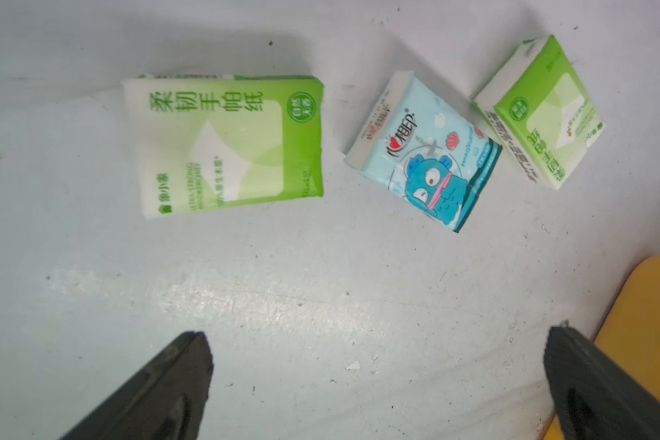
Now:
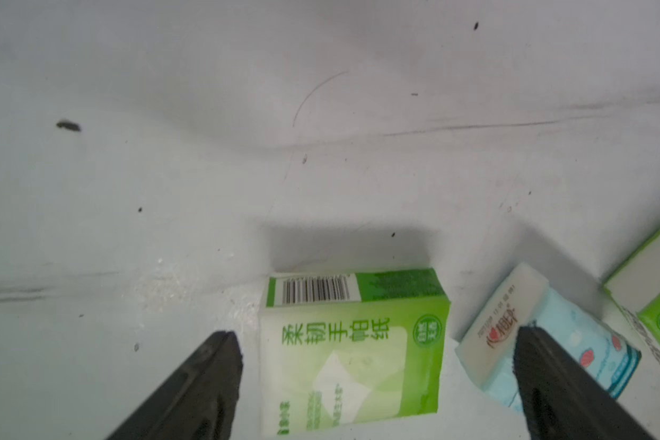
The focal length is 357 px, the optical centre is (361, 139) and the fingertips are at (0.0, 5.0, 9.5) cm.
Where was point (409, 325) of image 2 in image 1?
[283, 100]
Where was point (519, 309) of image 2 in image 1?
[392, 102]
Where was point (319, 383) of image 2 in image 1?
[196, 153]
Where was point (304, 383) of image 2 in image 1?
[180, 153]
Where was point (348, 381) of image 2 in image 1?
[226, 153]
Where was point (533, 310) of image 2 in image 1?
[402, 95]
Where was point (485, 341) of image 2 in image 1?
[365, 138]
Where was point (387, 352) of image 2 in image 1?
[263, 125]
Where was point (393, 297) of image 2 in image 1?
[265, 78]
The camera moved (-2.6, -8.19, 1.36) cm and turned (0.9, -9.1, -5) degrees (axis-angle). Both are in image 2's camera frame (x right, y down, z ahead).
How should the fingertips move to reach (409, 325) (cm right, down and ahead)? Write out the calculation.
Match in image 1: (283, 100)
Lens distortion: small
With the camera's turn undone = (283, 100) rotated by (-0.9, 9.1, 5) degrees = (344, 102)
Shift in y = 102 − 325 = -223 px
Pixels from centre = 102 − 139 = -37 px
Depth = (focal length × move down − pixels from centre × move ahead) / shift = (357 × (-8.19) − (-37) × 1.36) / (-223) = (-2923.83 − (-50.32)) / (-223) = -2873.51 / (-223) = 12.9 cm
Right of the camera ≈ 1.7 cm
Down from the camera ≈ 6.3 cm
Offset = (right, down, depth) − fingertips = (1.7, 6.3, 12.9) − (0.0, 5.0, 9.5) = (1.7, 1.3, 3.4) cm
Is that point where the fingertips would close? no
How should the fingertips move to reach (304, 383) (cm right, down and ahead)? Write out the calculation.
Match in image 1: (180, 153)
Lens distortion: small
With the camera's turn undone = (180, 153) rotated by (-0.9, 9.1, 5) degrees = (246, 145)
Shift in y = 145 − 383 = -238 px
Pixels from centre = 145 − 139 = 6 px
Depth = (focal length × move down − pixels from centre × move ahead) / shift = (357 × (-8.19) − 6 × 1.36) / (-238) = (-2923.83 − 8.16) / (-238) = -2931.99 / (-238) = 12.3 cm
Right of the camera ≈ -2.0 cm
Down from the camera ≈ 7.9 cm
Offset = (right, down, depth) − fingertips = (-2.0, 7.9, 12.3) − (0.0, 5.0, 9.5) = (-2.0, 2.9, 2.8) cm
Is that point where the fingertips would close? no
